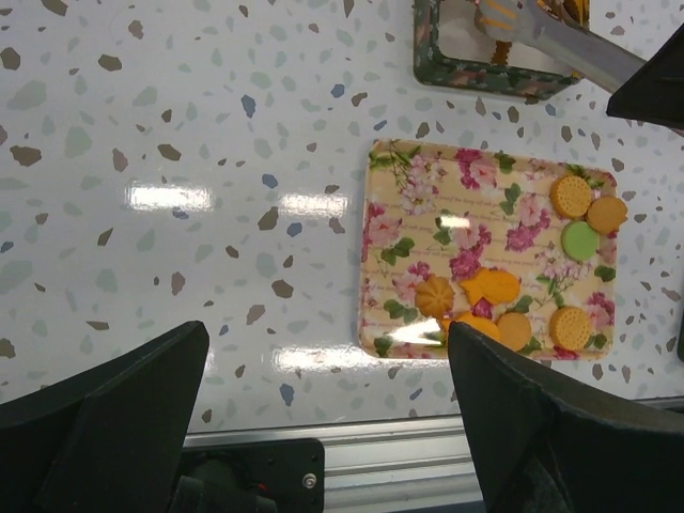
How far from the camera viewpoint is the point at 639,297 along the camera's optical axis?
48.9 cm

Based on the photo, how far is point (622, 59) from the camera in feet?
0.903

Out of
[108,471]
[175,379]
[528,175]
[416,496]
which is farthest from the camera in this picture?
[528,175]

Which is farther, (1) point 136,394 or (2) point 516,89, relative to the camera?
(2) point 516,89

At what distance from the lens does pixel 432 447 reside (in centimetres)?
42.1

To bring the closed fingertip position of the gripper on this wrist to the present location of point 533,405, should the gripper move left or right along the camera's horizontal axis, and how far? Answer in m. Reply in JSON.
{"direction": "right", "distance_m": 0.045}

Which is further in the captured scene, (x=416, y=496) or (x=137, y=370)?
(x=416, y=496)

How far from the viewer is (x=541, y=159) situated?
0.443 m

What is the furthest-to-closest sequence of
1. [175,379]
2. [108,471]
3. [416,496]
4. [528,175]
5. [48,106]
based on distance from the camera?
[528,175], [416,496], [48,106], [175,379], [108,471]

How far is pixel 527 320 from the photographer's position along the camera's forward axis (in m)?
0.440

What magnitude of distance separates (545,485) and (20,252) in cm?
41.3

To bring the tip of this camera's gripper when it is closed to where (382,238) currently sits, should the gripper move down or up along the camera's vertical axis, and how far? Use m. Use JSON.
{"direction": "up", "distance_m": 0.045}

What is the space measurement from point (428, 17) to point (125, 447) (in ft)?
1.391

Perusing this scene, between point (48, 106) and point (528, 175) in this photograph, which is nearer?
point (48, 106)

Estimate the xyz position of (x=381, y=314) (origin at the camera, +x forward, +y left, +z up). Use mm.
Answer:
(412, -32, -54)

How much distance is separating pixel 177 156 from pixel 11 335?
20.3cm

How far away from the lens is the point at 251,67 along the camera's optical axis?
0.392 metres

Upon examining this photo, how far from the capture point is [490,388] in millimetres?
107

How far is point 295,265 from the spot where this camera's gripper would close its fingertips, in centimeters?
25.3

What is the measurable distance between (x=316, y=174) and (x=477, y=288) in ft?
0.642

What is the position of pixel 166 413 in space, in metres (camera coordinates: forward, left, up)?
(0.112, 0.049, -0.041)

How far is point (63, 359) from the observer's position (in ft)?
1.146

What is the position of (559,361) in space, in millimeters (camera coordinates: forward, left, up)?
(460, -235, -113)

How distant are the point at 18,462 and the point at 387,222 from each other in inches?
14.59

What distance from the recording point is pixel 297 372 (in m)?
0.395

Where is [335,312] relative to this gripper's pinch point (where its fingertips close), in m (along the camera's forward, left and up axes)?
(0.256, 0.005, -0.027)

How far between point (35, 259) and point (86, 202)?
0.062 metres
